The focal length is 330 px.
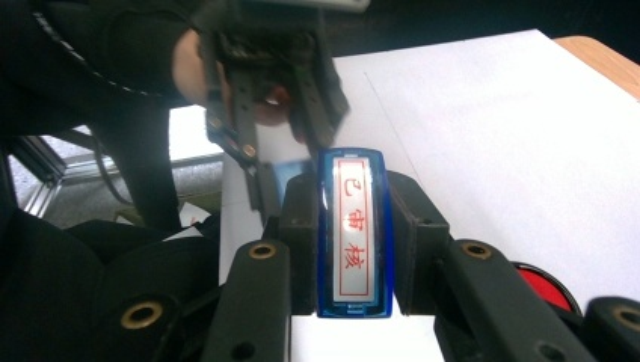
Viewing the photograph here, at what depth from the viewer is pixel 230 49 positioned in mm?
173

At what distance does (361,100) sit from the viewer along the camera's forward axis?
16.60 inches

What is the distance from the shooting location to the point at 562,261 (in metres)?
0.265

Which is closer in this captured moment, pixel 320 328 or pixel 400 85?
pixel 320 328

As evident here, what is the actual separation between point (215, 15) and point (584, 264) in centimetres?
32.2

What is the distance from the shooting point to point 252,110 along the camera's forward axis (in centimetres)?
17.2

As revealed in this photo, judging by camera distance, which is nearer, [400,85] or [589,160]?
[589,160]

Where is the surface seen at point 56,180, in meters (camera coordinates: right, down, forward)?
(-1.075, -0.001, 1.331)

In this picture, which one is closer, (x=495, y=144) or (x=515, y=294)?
(x=515, y=294)

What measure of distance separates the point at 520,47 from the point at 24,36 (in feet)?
1.899

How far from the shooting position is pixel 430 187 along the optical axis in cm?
32.3

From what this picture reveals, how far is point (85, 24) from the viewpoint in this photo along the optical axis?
26.0 centimetres

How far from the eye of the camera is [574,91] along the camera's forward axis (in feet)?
1.339

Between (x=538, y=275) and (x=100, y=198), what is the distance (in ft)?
4.680

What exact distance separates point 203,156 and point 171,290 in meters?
1.164

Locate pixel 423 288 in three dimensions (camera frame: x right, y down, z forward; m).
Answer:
(0.024, 0.025, 0.074)

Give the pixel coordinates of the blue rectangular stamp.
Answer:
(353, 237)

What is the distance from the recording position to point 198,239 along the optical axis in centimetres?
32.4
